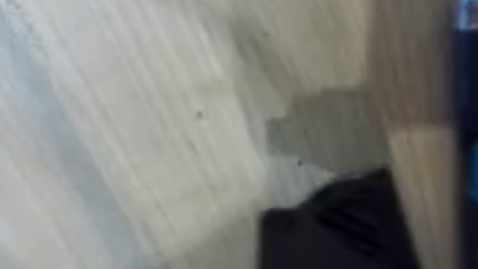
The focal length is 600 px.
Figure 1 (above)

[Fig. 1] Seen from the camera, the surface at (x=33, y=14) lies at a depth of 18.2 centimetres.
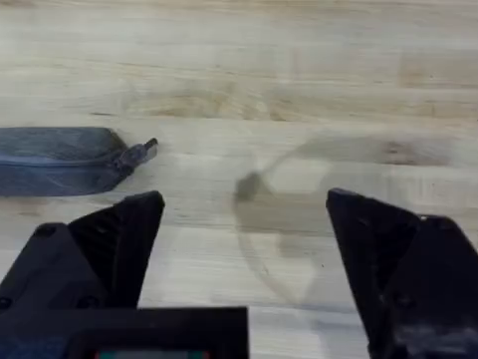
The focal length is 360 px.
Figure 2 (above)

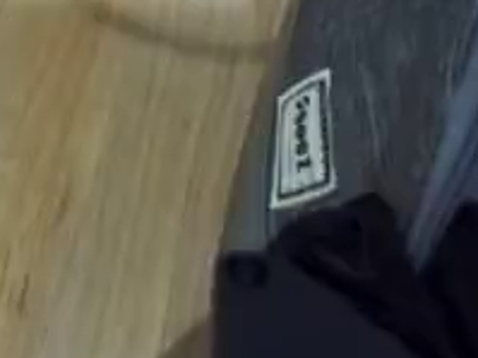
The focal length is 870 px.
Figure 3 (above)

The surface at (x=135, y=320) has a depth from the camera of 24.6 centimetres.
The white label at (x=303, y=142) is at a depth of 23.0 centimetres.
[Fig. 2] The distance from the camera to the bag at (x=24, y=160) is 37.0 centimetres.
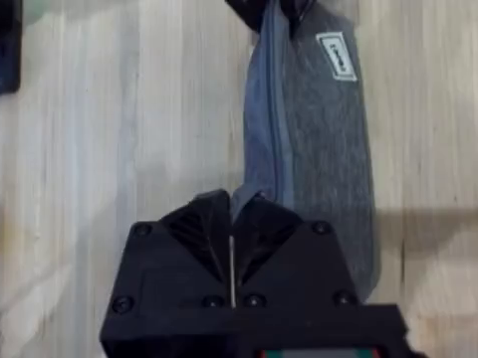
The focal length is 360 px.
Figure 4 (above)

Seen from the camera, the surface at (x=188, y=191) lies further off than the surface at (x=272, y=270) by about 18.8 centimetres.
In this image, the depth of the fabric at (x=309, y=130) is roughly 21.4 centimetres.
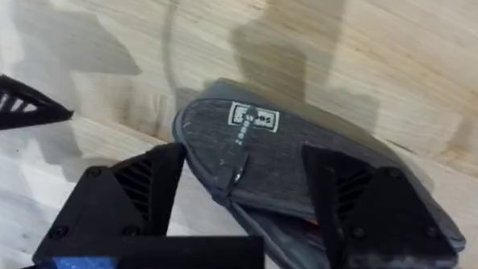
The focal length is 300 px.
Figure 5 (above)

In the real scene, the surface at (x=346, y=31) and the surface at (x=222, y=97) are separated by 10.9 centimetres, point to point.
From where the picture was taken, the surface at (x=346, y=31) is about 22.7 centimetres away.
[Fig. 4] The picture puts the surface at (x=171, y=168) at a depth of 32.8 centimetres.
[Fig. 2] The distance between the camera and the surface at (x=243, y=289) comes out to 44.4 centimetres.
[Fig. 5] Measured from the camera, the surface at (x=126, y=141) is 29.2 centimetres away.
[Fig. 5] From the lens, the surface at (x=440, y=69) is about 23.1 centimetres away.
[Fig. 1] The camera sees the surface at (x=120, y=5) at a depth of 17.9 centimetres.
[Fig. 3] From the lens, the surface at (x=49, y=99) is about 27.4 centimetres away.
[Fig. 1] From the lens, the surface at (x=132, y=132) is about 19.9 centimetres away.
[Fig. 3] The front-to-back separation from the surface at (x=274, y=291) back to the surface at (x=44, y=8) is 15.2 centimetres.
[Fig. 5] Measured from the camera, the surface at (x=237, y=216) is 21.3 centimetres away.
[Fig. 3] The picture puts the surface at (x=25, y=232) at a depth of 25.1 centimetres.
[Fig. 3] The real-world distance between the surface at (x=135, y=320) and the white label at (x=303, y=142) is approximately 6.9 centimetres.
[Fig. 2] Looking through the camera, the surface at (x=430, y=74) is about 41.9 centimetres away.
